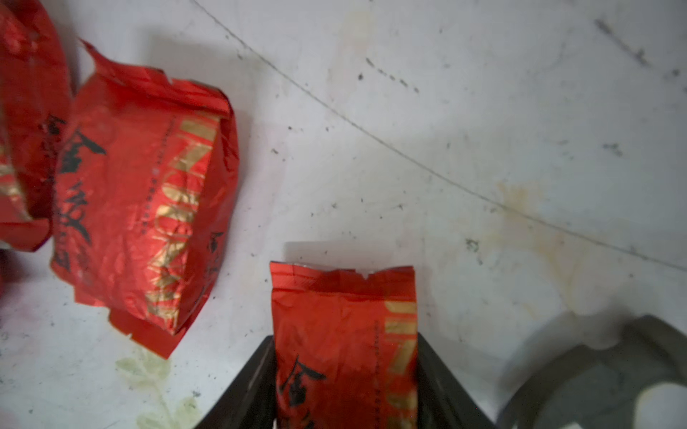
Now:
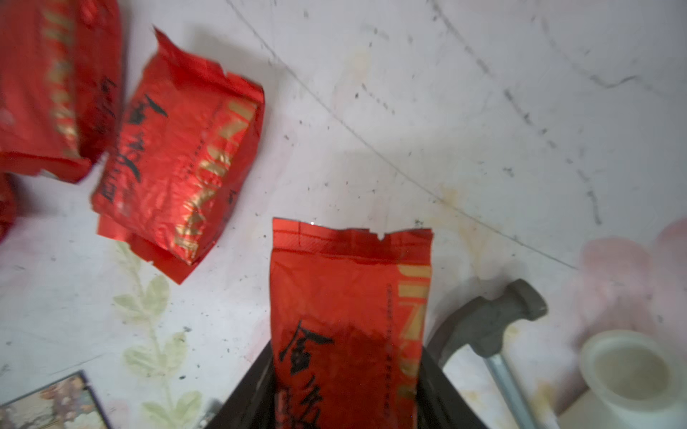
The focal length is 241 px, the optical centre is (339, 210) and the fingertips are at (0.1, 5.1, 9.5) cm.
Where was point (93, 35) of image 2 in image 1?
[26, 67]
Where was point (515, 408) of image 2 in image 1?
out of view
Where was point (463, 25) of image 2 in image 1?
out of view
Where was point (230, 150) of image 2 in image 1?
[194, 186]
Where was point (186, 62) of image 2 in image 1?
[127, 77]
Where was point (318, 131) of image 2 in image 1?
[315, 135]
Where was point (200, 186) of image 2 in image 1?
[163, 240]
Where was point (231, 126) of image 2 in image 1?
[190, 154]
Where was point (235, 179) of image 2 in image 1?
[215, 218]
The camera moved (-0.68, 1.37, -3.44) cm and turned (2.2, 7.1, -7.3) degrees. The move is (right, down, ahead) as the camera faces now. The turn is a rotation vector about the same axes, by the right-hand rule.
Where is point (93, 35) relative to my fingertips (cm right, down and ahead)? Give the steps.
In image 1: (26, 67)
Lens distortion: small
Corrected for the turn = (26, 67) rotated by (-2.2, -7.1, 7.3) degrees = (-33, 7)
Parallax in x = -33 - 93 = -126 px
Pixels from centre = -33 - 339 = -372 px
Depth = (focal length · move right - pixels from centre · move ahead) / parallax = (241 · (-0.68) - (-372) · (-3.44)) / (-126) = (-163.88 - 1279.68) / (-126) = -1443.56 / (-126) = 11.5 cm
Right of the camera ≈ -11.8 cm
Down from the camera ≈ -7.8 cm
Offset = (right, down, depth) - fingertips = (-11.8, -7.8, 11.5) - (0.1, 5.1, 9.5) = (-11.9, -12.9, 2.0) cm
Between the fingers? no
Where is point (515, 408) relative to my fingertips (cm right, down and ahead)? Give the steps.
In image 1: out of view, so can't triangulate
Depth ≈ 12.3 cm
Right of the camera ≈ 9.0 cm
Down from the camera ≈ 9.5 cm
Offset = (right, down, depth) - fingertips = (9.0, 9.5, 12.3) - (0.1, 5.1, 9.5) = (8.9, 4.4, 2.8) cm
Between the fingers? no
